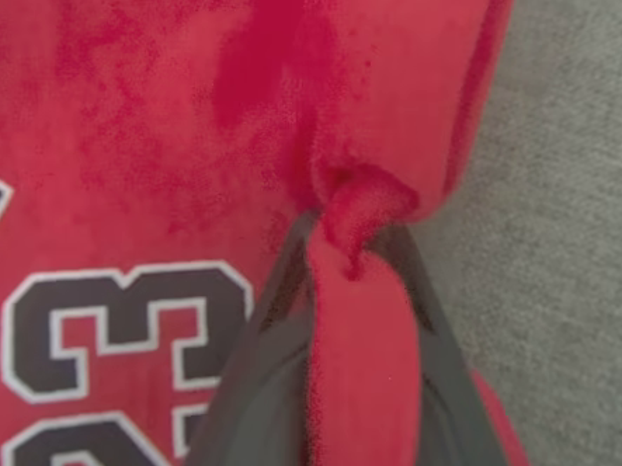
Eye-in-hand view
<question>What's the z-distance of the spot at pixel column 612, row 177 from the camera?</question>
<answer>Looks like 0.09 meters.</answer>
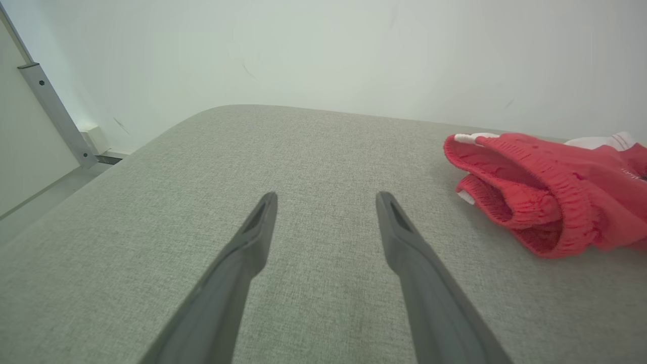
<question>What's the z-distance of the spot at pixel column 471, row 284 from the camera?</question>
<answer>Looks like 0.17 meters.</answer>
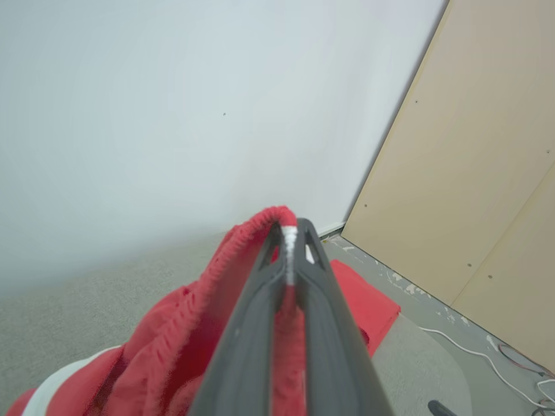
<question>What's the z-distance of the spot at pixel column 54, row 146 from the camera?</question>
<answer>Looks like 0.41 meters.</answer>
